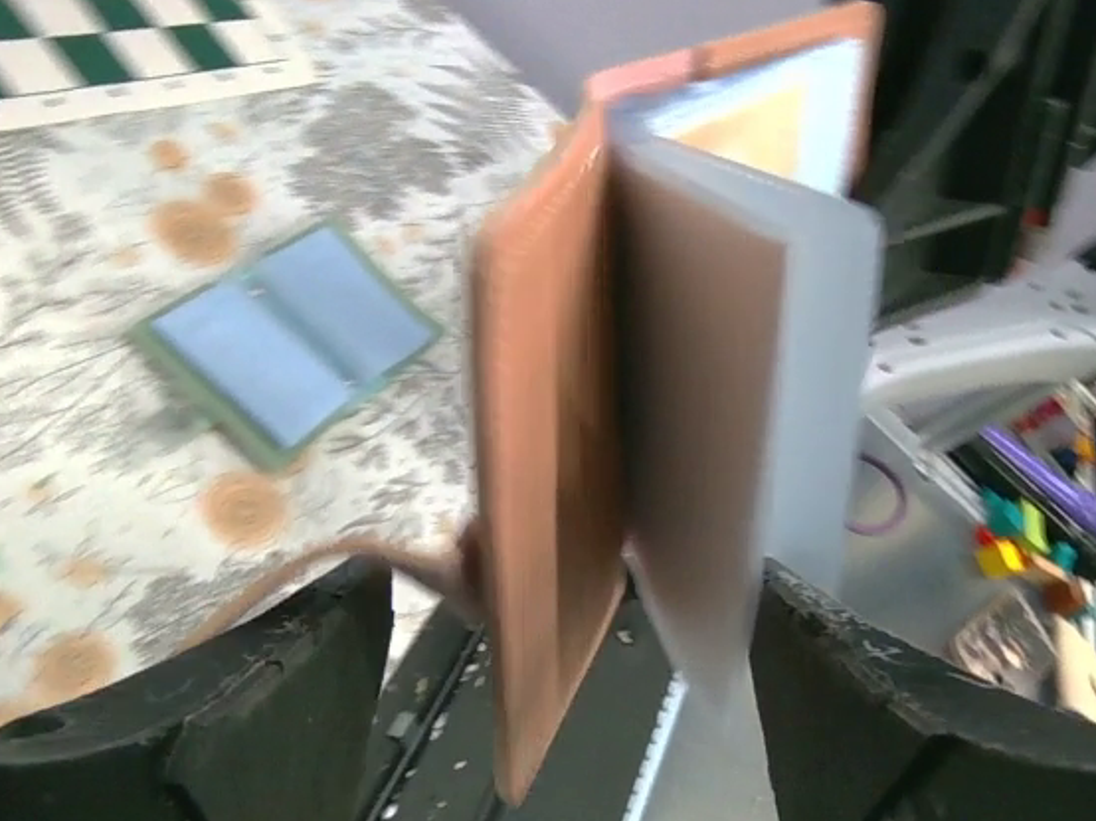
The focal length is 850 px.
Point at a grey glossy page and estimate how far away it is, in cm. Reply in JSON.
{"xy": [748, 254], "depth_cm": 11.4}
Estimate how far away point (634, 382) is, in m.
0.150
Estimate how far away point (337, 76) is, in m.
0.607
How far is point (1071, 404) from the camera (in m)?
1.031
